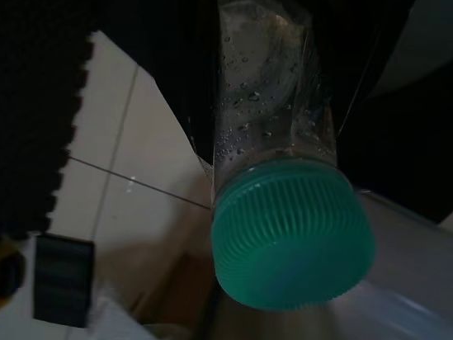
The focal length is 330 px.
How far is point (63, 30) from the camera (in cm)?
57.7
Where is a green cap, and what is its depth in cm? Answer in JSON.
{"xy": [292, 240], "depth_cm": 5.6}
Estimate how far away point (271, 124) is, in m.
0.065
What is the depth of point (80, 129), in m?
0.695
